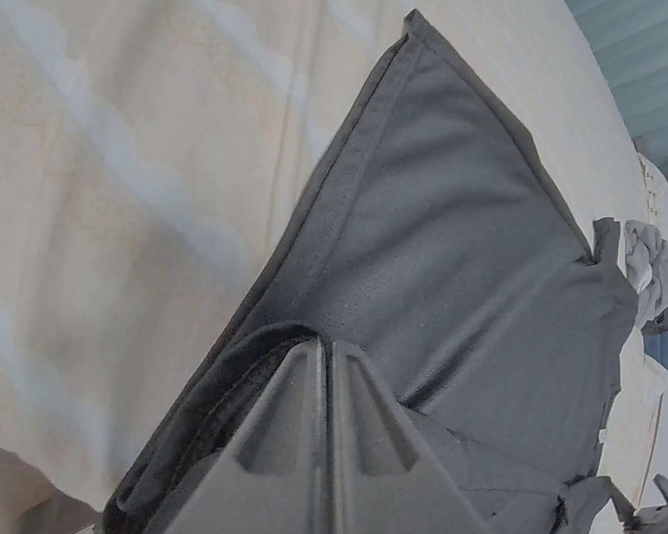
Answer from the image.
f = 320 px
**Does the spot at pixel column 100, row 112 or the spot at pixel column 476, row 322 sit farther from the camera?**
The spot at pixel column 476, row 322

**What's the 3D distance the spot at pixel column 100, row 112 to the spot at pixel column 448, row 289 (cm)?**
18.4 cm

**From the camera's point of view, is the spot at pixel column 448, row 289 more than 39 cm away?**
No

